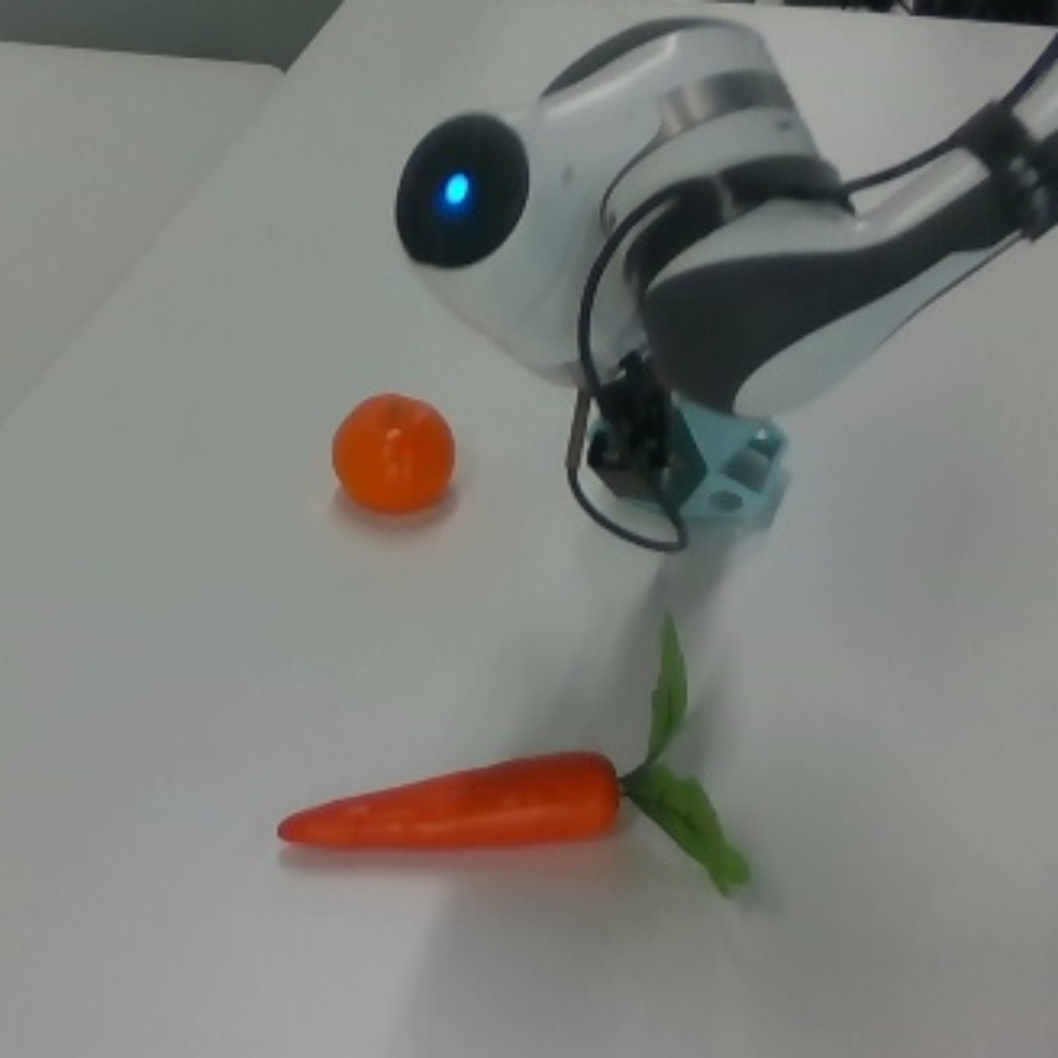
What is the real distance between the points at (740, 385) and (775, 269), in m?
0.051
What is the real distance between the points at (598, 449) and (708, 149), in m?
0.254
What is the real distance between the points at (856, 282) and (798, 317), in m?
0.027
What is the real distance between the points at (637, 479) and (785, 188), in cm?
27.0
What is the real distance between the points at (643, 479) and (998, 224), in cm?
30.2
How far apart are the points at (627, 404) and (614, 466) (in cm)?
3.4
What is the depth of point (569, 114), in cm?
84.4
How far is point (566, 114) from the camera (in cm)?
84.4
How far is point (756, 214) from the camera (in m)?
0.816
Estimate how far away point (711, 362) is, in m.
0.824
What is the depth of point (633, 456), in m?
1.047
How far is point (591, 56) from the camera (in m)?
0.887
